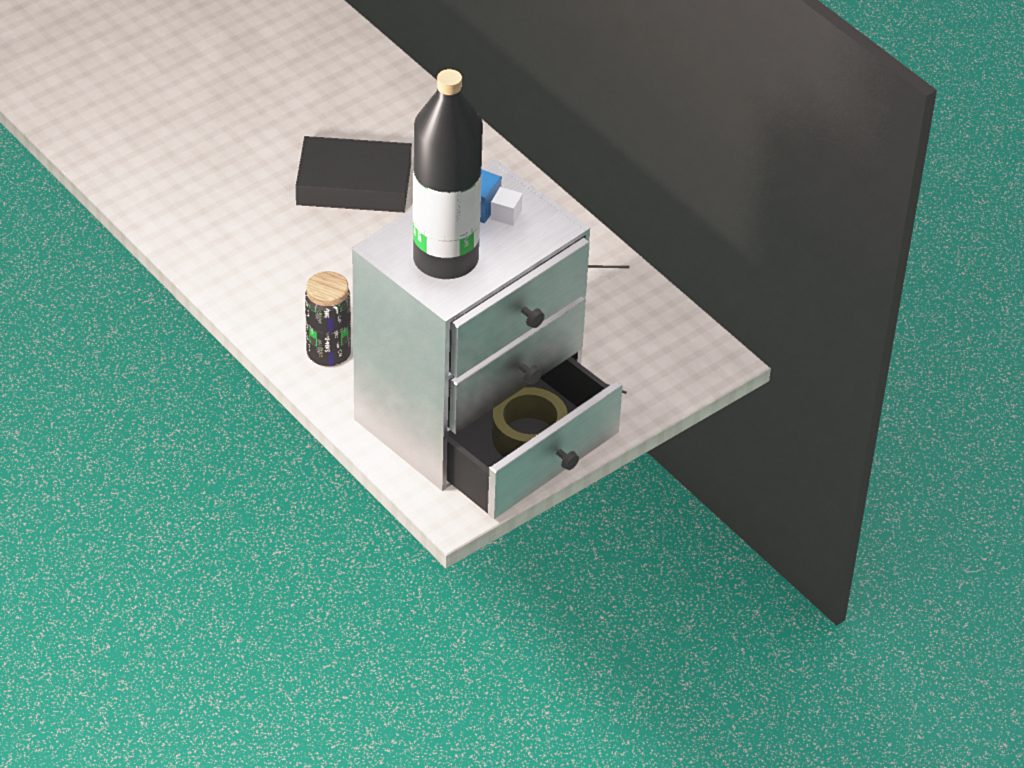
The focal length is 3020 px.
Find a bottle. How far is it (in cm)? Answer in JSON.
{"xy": [447, 182], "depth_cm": 386.1}
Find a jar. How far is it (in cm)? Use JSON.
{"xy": [328, 318], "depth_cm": 425.2}
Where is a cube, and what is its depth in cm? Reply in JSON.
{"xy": [506, 206], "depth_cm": 403.9}
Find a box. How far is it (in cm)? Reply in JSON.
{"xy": [353, 174], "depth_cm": 455.4}
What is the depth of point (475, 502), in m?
4.144
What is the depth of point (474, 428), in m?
4.240
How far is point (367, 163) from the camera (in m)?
4.572
